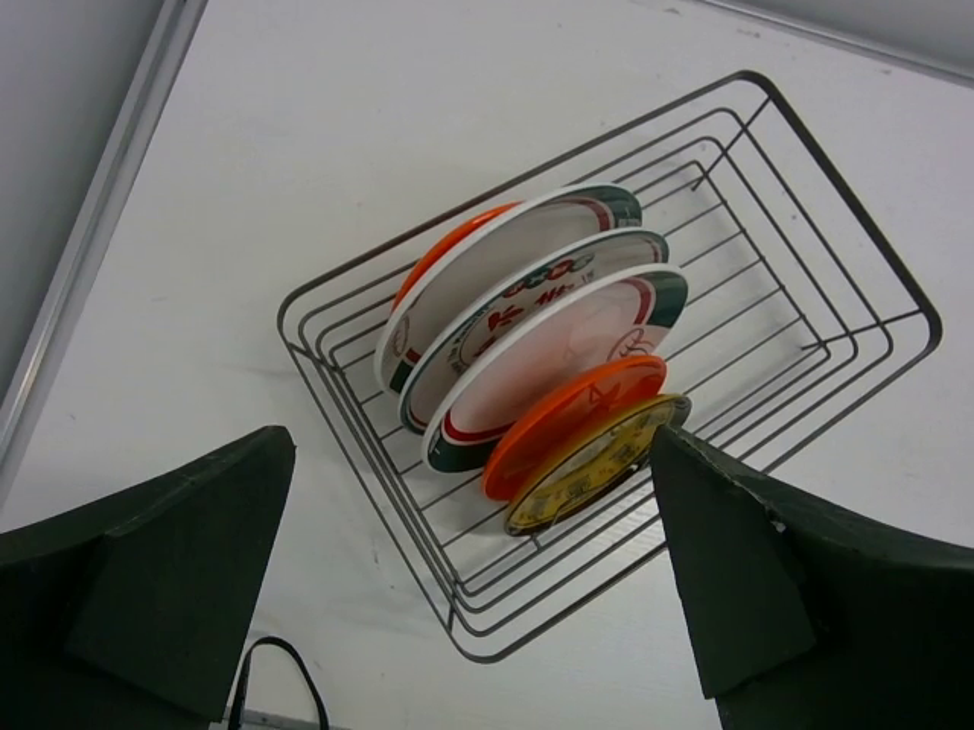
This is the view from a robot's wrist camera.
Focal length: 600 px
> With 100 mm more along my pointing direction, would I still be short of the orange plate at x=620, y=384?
Yes.
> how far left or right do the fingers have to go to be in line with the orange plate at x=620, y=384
Right: 89 mm.
